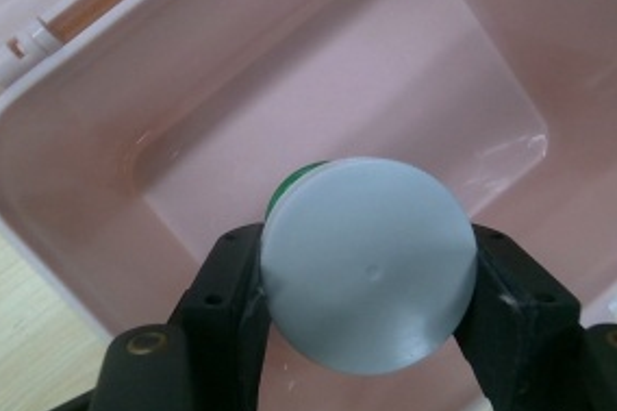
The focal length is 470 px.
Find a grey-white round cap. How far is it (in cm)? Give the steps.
Pixel: (366, 266)
Edge pixels: (369, 157), (369, 375)
Apparent size = 375 - 157 = 218 px
Actual size ≈ 3.9 cm
Depth = focal length * actual size / apparent size = 470 * 3.9 / 218 = 8.4 cm
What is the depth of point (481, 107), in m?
0.269
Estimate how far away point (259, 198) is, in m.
0.261
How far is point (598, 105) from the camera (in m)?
0.232
